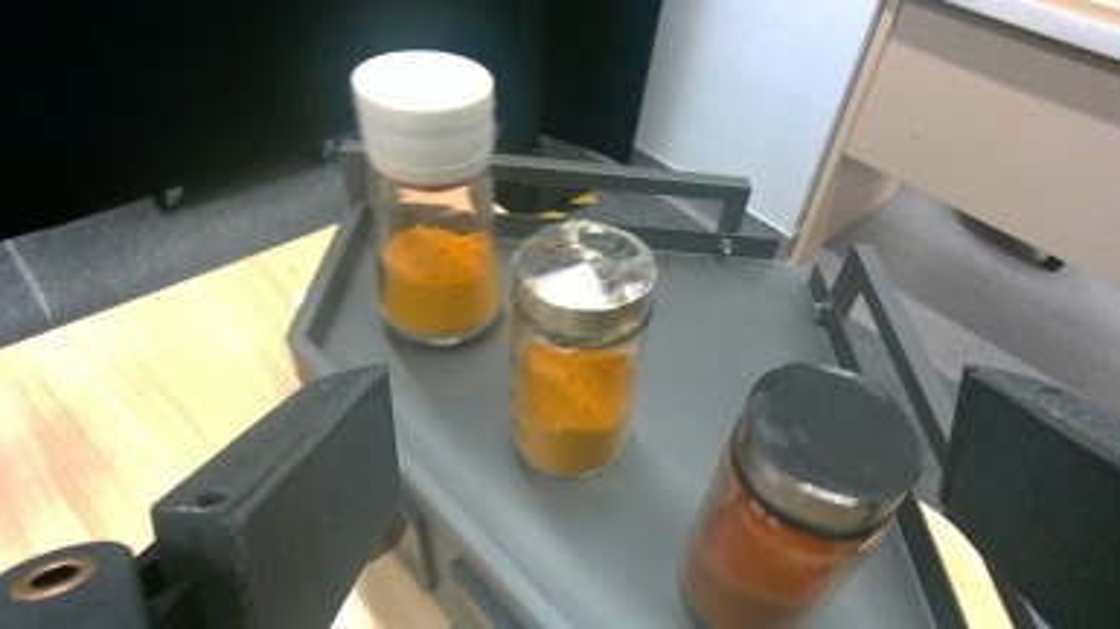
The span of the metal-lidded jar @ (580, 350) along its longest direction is 117 millimeters.
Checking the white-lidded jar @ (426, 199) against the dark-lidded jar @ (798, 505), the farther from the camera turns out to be the white-lidded jar.
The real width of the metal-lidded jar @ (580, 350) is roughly 53 millimeters.
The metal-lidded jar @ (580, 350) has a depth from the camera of 250 millimeters.
